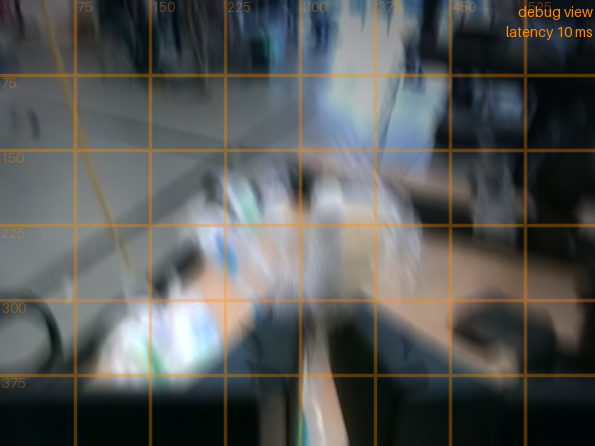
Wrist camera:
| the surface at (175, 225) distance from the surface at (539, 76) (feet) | 5.4 |
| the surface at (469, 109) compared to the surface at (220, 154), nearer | surface at (220, 154) |
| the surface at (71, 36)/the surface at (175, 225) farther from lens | surface at (71, 36) |
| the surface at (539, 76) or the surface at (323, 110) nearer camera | surface at (539, 76) |
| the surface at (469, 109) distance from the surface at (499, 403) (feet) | 12.3 |
